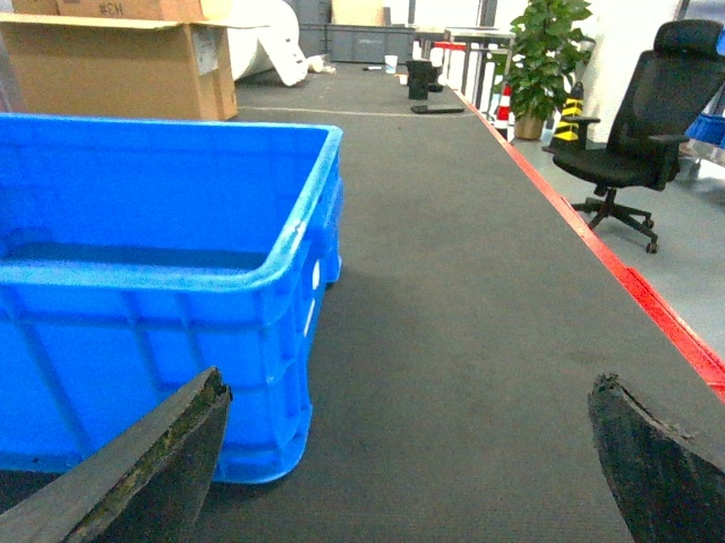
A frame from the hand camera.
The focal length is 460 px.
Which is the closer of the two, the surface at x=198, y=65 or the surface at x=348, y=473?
Going with the surface at x=348, y=473.

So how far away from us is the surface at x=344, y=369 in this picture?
Around 41.2 cm.

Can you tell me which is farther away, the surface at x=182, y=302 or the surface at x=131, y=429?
The farther one is the surface at x=182, y=302.

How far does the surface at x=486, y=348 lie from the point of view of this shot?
Roughly 44.5 cm from the viewpoint.

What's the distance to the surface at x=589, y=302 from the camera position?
It's about 52.7 cm away.

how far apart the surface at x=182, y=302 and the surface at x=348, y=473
Approximately 17.5 cm.

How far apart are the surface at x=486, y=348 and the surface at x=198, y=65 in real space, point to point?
Looks like 98.8 cm.

